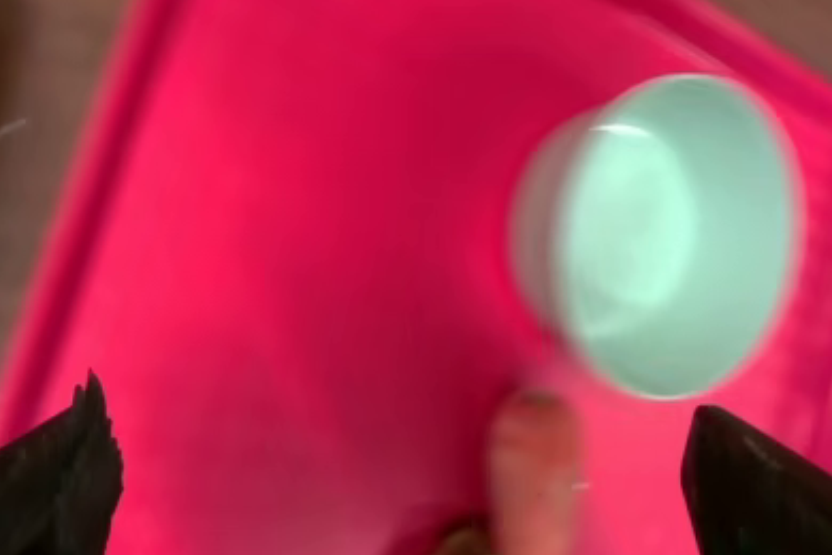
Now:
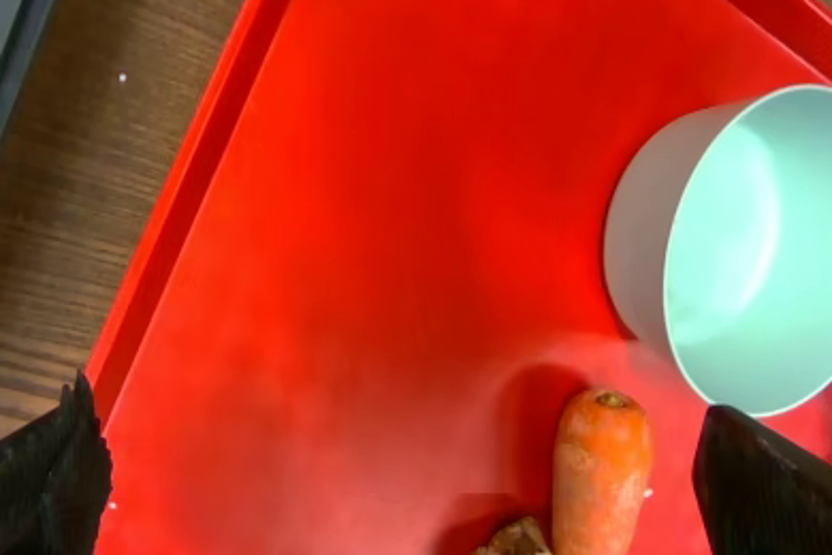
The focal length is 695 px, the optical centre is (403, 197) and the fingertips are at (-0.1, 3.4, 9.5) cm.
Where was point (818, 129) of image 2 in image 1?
[701, 117]
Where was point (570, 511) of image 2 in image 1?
[506, 512]
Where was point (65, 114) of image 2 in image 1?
out of view
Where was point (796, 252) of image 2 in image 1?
[707, 239]
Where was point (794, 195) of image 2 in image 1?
[696, 185]
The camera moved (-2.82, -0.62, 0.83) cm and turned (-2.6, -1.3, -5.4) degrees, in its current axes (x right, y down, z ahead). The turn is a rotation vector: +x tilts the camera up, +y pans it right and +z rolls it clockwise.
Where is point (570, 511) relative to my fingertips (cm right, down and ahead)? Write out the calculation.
Match in image 1: (506, 512)
Lens distortion: small
With the camera's turn undone = (506, 512) rotated by (2.6, 1.3, 5.4) degrees = (492, 484)
Parallax in x = 492 − 570 = -78 px
Pixels from centre = 492 − 403 = 89 px
Depth = (focal length × move right − pixels from centre × move ahead) / parallax = (695 × (-2.82) − 89 × 0.83) / (-78) = (-1959.9 − 73.87) / (-78) = -2033.77 / (-78) = 26.1 cm
Right of the camera = (x − centre x) × depth / focal length = (570 − 403) × 26.1 / 695 = 6.3 cm
Down from the camera = (y − centre y) × depth / focal length = (511 − 197) × 26.1 / 695 = 11.8 cm
Offset = (right, down, depth) − fingertips = (6.3, 11.8, 26.1) − (-0.1, 3.4, 9.5) = (6.4, 8.4, 16.6) cm
Is that point where the fingertips would close? no
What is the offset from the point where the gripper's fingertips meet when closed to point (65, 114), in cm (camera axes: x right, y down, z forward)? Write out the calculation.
Match in image 1: out of view, so can't triangulate
Depth ≈ 18.6 cm
Right of the camera = (x − centre x) × depth / focal length = (65 − 403) × 18.6 / 695 = -9.0 cm
Down from the camera = (y − centre y) × depth / focal length = (114 − 197) × 18.6 / 695 = -2.2 cm
Offset = (right, down, depth) − fingertips = (-9.0, -2.2, 18.6) − (-0.1, 3.4, 9.5) = (-8.9, -5.6, 9.1) cm
Is that point where the fingertips would close? no
